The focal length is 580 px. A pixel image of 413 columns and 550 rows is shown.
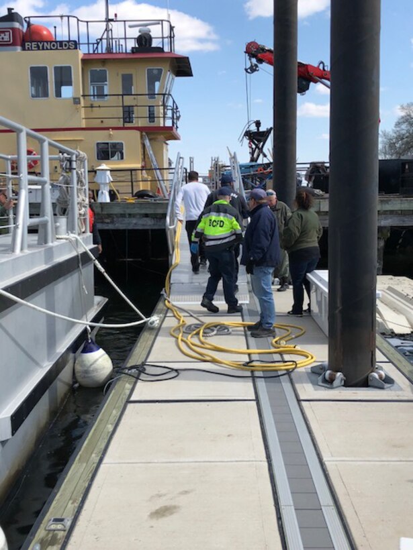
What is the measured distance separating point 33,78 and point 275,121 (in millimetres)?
12295

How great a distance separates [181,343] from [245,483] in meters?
3.06

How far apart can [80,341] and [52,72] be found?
15194 mm

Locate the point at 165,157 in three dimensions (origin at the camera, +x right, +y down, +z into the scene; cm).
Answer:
(-150, -431, 2111)

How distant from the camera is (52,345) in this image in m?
5.42

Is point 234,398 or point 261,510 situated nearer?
point 261,510

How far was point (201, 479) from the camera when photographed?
3316 millimetres

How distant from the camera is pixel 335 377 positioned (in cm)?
480

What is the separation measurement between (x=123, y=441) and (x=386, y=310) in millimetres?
7352

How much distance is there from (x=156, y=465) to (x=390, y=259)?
65.9 feet

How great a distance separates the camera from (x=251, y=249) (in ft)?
20.6

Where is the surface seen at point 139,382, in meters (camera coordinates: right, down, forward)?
(-0.58, 0.94, 5.02)

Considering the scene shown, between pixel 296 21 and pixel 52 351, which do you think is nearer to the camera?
pixel 52 351

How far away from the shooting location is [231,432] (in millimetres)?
3971

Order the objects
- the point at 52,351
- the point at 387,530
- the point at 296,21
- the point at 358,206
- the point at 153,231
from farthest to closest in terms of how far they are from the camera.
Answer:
the point at 153,231 → the point at 296,21 → the point at 52,351 → the point at 358,206 → the point at 387,530

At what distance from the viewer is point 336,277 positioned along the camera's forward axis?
477 cm

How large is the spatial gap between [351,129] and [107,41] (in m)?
17.8

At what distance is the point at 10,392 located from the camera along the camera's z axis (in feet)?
13.8

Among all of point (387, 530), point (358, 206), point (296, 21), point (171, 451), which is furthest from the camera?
point (296, 21)

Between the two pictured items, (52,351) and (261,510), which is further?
(52,351)

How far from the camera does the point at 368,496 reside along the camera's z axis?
3.11 meters

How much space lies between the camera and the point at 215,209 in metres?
7.28

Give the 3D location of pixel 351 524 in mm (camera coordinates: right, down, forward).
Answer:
(716, 1231, 2850)
